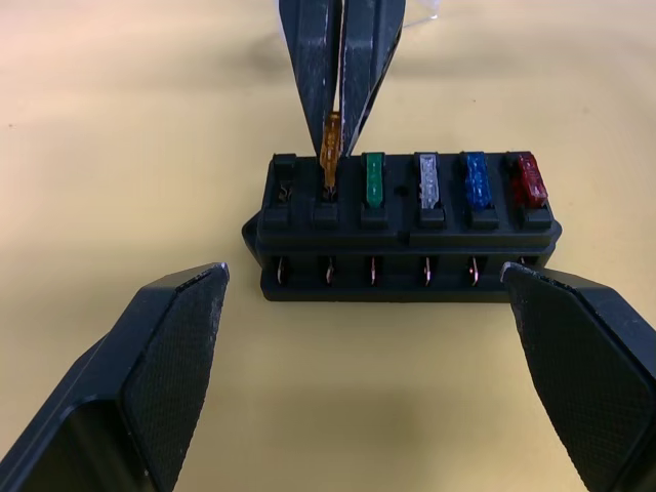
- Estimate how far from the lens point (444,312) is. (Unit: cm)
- Somewhere near 13.5 cm.
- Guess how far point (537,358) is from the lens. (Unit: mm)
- That's 85 mm.
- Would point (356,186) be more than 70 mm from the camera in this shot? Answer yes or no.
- yes
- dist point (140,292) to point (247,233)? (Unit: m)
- The distance is about 0.082 m.
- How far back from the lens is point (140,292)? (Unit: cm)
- Close to 7.4 cm.
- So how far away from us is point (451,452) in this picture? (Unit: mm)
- The depth is 104 mm.
